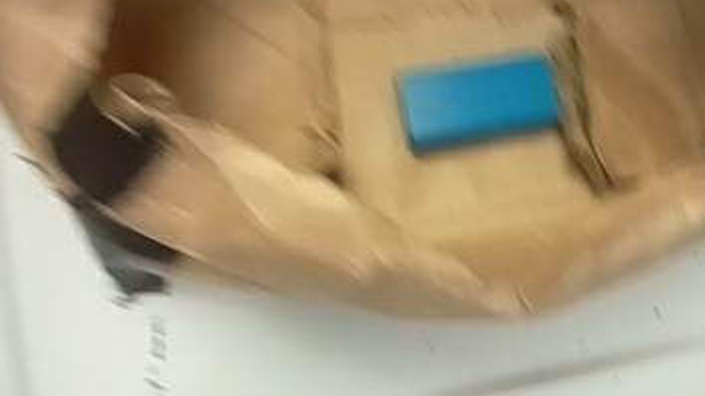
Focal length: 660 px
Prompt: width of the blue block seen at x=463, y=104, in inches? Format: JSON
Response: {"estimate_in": 1.2}

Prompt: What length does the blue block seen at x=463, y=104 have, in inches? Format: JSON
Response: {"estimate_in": 2.5}

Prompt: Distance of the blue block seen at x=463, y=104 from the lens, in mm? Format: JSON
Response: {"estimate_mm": 265}

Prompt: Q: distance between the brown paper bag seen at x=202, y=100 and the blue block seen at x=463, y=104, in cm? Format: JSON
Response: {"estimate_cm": 10.9}

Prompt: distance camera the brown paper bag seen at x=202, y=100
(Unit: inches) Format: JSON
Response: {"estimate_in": 10.8}

